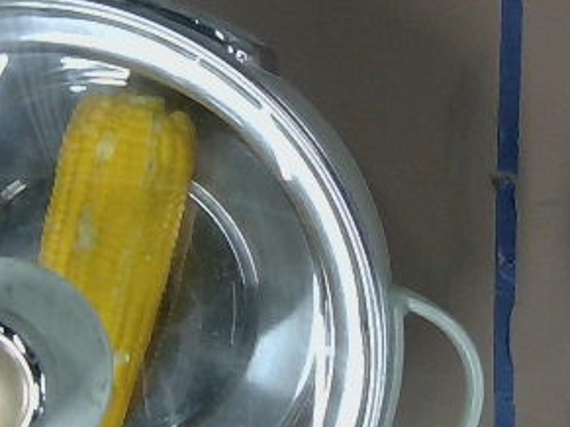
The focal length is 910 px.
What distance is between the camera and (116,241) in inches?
13.71

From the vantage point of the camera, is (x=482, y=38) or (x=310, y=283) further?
(x=482, y=38)

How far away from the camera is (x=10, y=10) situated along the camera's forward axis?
0.309m

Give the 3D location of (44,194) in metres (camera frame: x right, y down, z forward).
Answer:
(-0.104, -0.008, 0.401)

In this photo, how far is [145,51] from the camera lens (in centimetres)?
31.1

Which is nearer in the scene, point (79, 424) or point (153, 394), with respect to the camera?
point (79, 424)

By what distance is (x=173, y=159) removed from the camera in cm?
35.1

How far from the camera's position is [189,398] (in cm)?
40.5

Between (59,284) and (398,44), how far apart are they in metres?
0.215

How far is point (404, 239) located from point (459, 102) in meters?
0.070

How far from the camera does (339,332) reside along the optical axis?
31.3cm

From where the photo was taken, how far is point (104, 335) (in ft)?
0.923

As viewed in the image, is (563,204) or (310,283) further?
(563,204)

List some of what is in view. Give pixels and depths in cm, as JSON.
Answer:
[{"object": "lid", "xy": [271, 351], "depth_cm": 40.2}]

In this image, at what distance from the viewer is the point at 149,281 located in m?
0.359

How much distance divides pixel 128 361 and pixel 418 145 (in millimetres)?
168

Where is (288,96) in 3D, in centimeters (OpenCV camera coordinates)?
(0.1, -3.9, 30.5)

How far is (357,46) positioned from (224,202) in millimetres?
101
